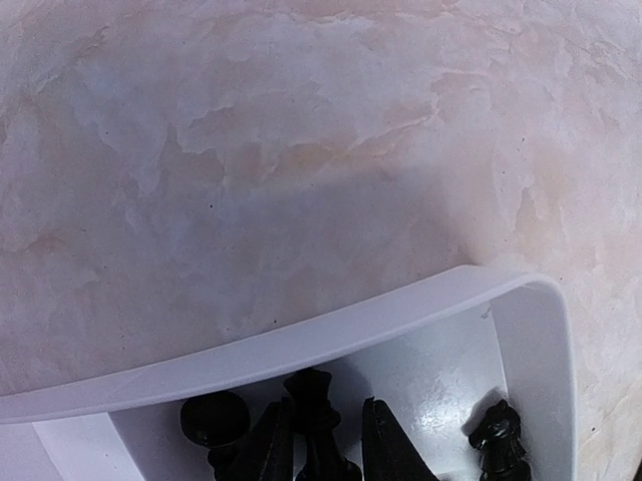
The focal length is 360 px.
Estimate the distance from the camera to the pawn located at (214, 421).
The estimated depth of the pawn located at (214, 421) from the camera is 3.5 inches.
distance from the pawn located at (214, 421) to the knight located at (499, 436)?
Between the pawn located at (214, 421) and the knight located at (499, 436), the distance is 3.4 inches.
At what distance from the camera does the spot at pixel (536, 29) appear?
From where the picture was taken, the spot at pixel (536, 29) is about 3.7 inches away.
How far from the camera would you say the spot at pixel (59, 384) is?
The spot at pixel (59, 384) lies at roughly 3.9 inches from the camera.
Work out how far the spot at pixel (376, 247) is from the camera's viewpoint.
From the lens, the spot at pixel (376, 247) is about 3.8 inches away.
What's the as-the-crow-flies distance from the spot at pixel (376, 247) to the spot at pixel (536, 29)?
Between the spot at pixel (376, 247) and the spot at pixel (536, 29), the distance is 3.9 inches.
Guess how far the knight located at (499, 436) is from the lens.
The z-distance from the camera to the knight located at (499, 436) is 3.5 inches.
